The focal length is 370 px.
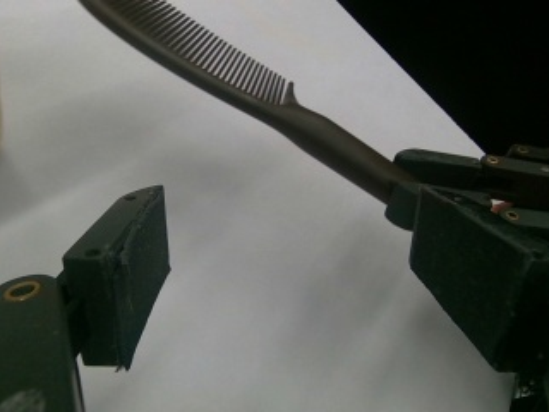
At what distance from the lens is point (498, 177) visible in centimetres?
18.1

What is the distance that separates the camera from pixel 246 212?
0.233m

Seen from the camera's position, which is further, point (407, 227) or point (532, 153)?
point (532, 153)

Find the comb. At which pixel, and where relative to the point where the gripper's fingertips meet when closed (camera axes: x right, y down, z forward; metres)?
(232, 72), offset (-0.022, -0.061, 0.053)

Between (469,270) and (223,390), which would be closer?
(469,270)

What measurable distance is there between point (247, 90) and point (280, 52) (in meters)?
0.187

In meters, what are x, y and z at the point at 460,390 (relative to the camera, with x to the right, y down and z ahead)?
(0.123, 0.122, 0.253)

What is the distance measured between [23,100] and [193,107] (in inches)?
3.91

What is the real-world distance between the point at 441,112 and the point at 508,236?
39.1 cm

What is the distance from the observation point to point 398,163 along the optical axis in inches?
7.20

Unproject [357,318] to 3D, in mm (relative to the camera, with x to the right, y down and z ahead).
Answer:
(52, 71, 238)

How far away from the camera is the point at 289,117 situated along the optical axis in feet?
0.542

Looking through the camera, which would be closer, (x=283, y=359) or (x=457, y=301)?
(x=457, y=301)

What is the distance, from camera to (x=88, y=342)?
6.7 centimetres

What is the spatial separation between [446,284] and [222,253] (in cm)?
13.8

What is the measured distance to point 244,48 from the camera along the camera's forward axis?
306 millimetres

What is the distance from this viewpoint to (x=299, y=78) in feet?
1.064

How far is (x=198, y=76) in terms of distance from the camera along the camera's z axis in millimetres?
158
